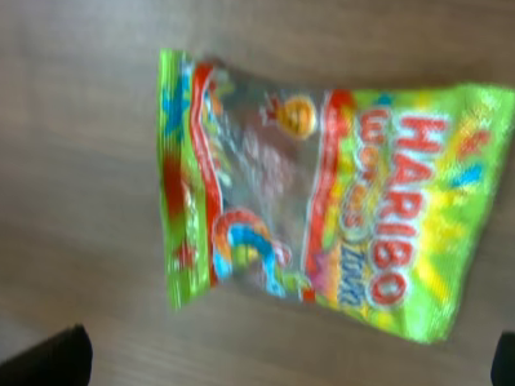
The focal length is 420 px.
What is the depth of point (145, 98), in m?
0.264
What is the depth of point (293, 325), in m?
0.283
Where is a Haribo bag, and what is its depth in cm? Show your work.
Pixel: (328, 183)
Edge pixels: (162, 181), (484, 217)
Size in pixels = sqrt((484 - 162)^2 + (217 - 181)^2) = 324 px
Physical size: about 18.8 cm
Distance from the camera = focal length * physical size / size in pixels = 420 * 18.8 / 324 = 24.4 cm
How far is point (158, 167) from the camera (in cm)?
27.5
